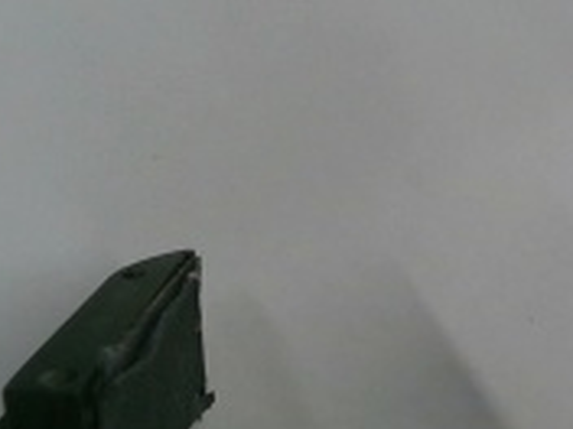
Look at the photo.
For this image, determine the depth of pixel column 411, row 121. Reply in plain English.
From the viewpoint of this photo, pixel column 411, row 121 is 5.7 in away.
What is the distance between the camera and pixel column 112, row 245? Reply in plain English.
The z-distance from the camera to pixel column 112, row 245 is 4.6 in.
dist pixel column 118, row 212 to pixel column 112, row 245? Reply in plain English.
Pixel column 118, row 212 and pixel column 112, row 245 are 0.2 in apart.
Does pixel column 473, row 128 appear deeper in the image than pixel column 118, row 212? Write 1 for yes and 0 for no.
1
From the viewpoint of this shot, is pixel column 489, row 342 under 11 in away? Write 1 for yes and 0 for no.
1
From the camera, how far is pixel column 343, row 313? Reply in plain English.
The z-distance from the camera to pixel column 343, row 313 is 4.8 in.
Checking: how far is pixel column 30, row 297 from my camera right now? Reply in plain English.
The distance from the camera to pixel column 30, row 297 is 4.3 in.
